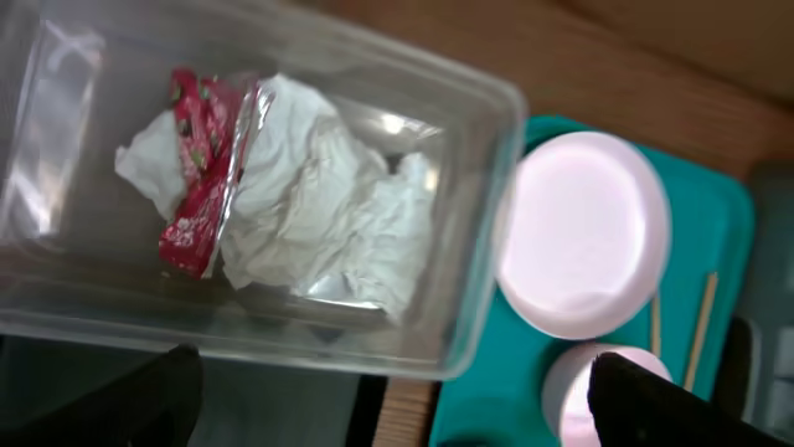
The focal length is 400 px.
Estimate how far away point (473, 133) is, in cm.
31.8
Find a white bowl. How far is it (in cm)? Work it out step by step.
Pixel: (583, 219)
Edges: (582, 132), (582, 338)
Span in pixels = 338 - 132 = 206 px
Real span ≈ 18.9 cm
Distance from the camera = focal length · real span / span in pixels = 400 · 18.9 / 206 = 36.7 cm
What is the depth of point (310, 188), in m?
0.279
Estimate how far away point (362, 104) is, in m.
0.315
